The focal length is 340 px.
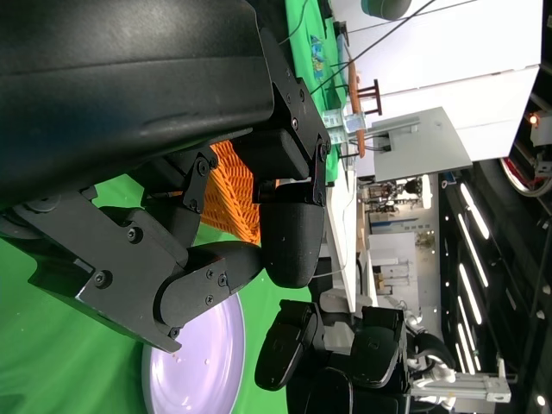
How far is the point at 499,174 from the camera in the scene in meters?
5.406

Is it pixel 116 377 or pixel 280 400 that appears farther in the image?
pixel 280 400

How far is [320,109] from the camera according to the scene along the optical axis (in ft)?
3.191

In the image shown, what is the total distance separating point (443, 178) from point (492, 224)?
1188mm

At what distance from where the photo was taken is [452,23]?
5.754 ft

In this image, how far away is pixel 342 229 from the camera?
4.497 feet

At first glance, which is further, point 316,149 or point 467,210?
point 467,210

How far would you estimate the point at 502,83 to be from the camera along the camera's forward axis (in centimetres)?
193.9

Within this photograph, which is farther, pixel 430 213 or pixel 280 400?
pixel 430 213

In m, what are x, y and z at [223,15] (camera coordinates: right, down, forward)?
(-0.012, -0.041, 0.072)

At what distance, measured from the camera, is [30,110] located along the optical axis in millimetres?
48

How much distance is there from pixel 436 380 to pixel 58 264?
2.696 m

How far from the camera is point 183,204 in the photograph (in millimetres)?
126

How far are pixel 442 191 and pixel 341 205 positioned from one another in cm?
497.8

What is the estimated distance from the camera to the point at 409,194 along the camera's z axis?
5539 millimetres

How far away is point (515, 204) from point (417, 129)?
4763mm

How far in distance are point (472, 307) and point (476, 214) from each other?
1736 mm

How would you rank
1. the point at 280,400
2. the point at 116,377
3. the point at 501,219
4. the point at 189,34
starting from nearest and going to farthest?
the point at 189,34, the point at 116,377, the point at 280,400, the point at 501,219

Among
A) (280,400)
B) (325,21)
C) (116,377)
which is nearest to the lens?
(116,377)

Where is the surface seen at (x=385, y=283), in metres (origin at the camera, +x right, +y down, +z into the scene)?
(1.949, 1.415, 6.310)

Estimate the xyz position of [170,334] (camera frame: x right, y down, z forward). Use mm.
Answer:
(-31, 35, 92)

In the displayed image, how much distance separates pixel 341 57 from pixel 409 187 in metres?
4.018

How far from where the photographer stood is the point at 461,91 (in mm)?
2010
